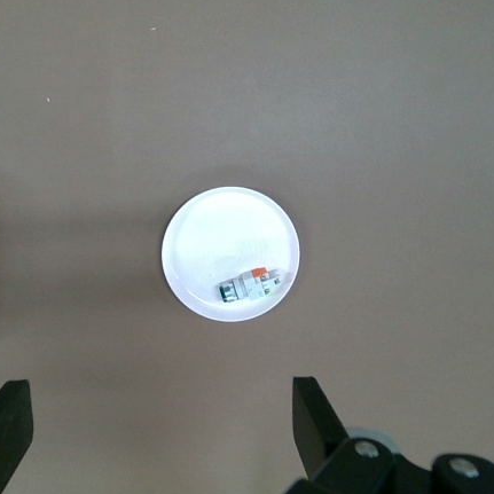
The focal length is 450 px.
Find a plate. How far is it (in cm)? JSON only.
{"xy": [228, 232], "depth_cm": 60.6}
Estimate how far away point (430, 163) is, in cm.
58.8
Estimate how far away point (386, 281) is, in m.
0.612
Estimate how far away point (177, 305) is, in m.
0.627
